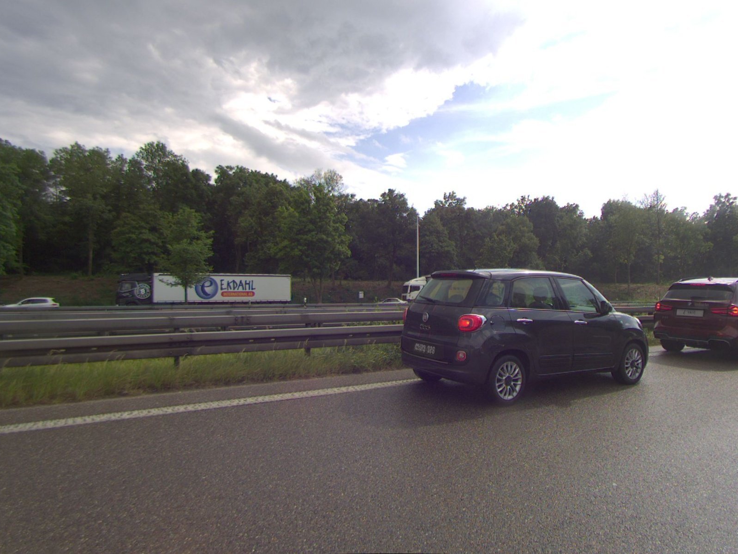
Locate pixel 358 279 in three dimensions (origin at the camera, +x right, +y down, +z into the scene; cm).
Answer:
(-161, 36, 7183)

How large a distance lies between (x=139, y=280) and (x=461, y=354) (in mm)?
47552

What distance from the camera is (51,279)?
58459 millimetres

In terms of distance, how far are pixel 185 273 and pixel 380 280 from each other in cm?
3993

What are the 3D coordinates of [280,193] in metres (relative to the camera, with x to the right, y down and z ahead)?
(-10.87, -9.83, 56.80)

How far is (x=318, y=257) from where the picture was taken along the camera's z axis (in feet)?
125

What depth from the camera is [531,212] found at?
74888mm

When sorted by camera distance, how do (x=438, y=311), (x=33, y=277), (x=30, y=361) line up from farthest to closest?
(x=33, y=277), (x=30, y=361), (x=438, y=311)

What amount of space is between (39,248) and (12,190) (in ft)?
90.4

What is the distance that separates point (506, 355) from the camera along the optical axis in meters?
5.33

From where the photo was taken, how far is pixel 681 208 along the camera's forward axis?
76.3m

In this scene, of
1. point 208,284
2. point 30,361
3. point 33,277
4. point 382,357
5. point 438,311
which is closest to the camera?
point 438,311

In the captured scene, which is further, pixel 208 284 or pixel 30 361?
pixel 208 284

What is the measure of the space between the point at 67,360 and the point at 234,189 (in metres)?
61.3

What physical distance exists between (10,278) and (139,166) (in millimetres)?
21081

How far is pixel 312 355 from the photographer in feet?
24.2

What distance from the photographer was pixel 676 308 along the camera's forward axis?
30.6 ft

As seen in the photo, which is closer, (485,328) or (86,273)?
(485,328)

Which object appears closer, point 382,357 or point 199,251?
point 382,357

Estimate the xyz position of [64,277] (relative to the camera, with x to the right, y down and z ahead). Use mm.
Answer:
(-38031, 113, 59255)

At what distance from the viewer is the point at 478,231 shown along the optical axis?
236ft

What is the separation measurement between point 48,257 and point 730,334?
85.3 meters

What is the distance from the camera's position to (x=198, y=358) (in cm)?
733
